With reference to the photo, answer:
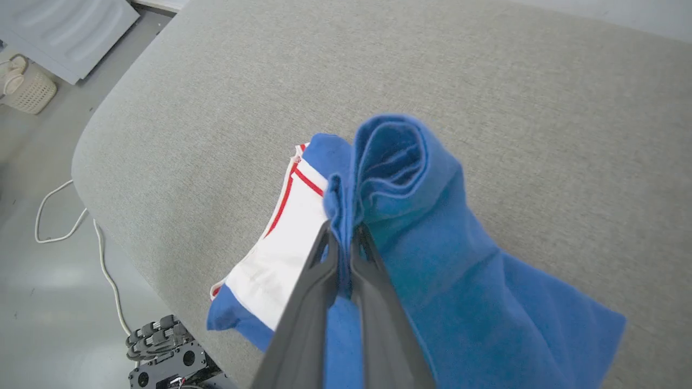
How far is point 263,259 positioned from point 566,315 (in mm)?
218

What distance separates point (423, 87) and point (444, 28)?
0.09 meters

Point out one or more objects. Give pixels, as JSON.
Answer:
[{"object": "garment", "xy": [459, 280]}]

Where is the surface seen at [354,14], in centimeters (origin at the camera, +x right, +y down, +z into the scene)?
(1.4, -23.1, 33.6)

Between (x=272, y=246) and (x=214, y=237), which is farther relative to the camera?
(x=214, y=237)

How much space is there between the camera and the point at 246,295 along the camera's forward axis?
21.7cm

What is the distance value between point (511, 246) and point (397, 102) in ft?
0.53

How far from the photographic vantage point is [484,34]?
10.71 inches

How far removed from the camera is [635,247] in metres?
0.17

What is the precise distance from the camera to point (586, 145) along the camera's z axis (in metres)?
0.20

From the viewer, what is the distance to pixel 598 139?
20.2cm

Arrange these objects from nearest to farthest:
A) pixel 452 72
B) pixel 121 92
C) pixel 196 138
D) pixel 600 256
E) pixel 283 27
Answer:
1. pixel 600 256
2. pixel 452 72
3. pixel 196 138
4. pixel 283 27
5. pixel 121 92

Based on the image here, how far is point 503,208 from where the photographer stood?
200 millimetres

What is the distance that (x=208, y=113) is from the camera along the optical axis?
0.32 metres

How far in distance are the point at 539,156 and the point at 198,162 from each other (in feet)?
1.10

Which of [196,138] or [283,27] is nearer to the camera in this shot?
[196,138]

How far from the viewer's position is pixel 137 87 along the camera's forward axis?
0.40 metres

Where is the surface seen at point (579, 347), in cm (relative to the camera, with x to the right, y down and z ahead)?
(14.1, 9.2, 15.2)
